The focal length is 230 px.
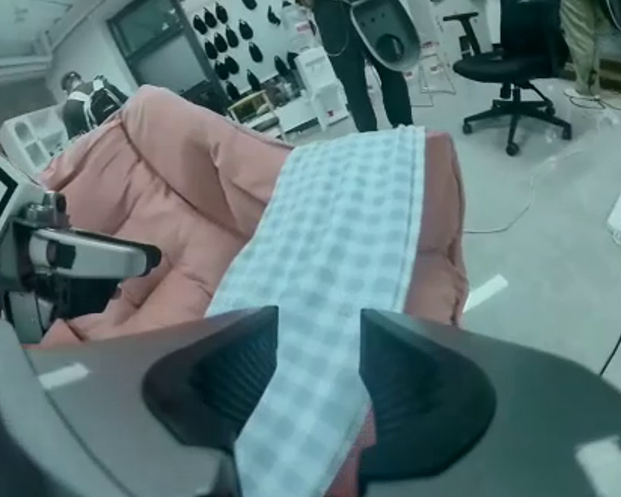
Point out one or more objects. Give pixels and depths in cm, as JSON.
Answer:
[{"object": "cloth", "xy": [339, 213], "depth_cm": 20.7}]

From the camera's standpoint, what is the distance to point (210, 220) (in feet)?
1.500

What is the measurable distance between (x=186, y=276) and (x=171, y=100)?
1.281 feet

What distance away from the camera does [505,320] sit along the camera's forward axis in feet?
1.767

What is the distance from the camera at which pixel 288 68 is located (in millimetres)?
2370

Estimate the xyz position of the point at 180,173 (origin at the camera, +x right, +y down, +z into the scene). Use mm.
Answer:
(-278, -146, 424)

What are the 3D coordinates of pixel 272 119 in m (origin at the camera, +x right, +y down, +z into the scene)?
(-0.357, -1.129, 1.782)

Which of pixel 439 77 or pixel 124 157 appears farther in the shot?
pixel 439 77

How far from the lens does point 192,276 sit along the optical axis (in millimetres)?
430

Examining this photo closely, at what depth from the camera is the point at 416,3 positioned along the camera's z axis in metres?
1.519

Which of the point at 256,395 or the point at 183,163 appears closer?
the point at 256,395

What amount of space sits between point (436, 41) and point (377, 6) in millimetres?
1879

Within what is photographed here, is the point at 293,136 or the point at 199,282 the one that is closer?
the point at 199,282

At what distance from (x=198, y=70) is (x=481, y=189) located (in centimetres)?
332.9

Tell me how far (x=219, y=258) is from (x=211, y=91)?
10.068 feet

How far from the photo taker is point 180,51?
1.992 meters

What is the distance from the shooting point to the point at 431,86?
1.840 m

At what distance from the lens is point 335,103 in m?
2.247
